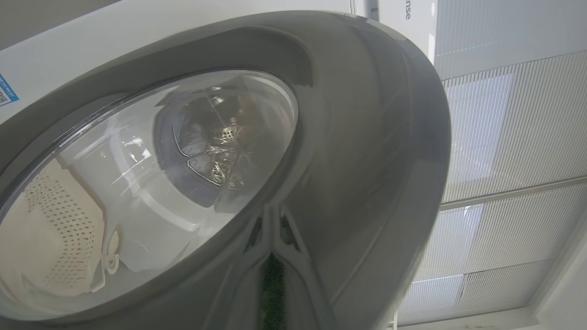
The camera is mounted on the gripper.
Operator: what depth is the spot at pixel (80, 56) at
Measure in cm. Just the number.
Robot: 36.8
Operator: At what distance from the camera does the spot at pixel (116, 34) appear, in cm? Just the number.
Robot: 35.5
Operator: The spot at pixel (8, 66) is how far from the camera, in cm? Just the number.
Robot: 37.1
